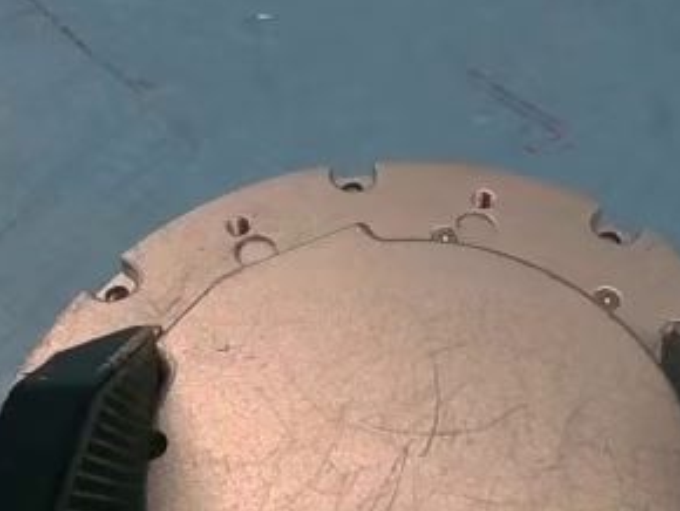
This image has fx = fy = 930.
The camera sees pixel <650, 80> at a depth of 0.193 meters.
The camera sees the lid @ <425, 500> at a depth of 0.089 meters.
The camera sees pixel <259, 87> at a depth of 0.188 meters.
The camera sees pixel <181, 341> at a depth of 0.102 meters.
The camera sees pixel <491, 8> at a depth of 0.204 meters.
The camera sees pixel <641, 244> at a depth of 0.117 meters.
